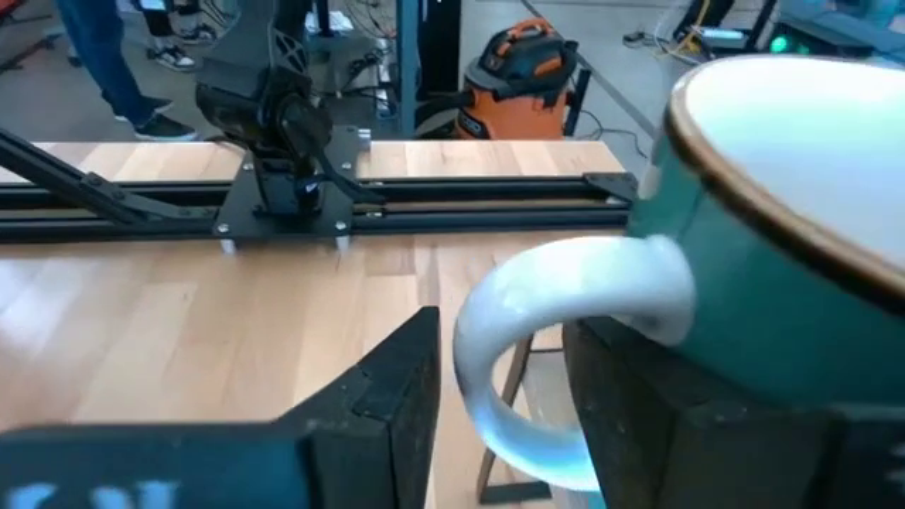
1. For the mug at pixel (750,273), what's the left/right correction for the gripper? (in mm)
right by 30
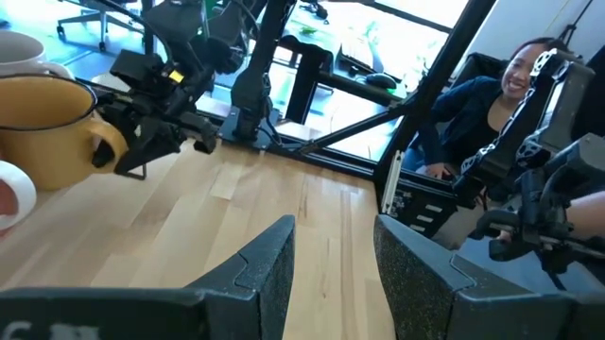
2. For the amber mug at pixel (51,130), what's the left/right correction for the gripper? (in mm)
left by 275
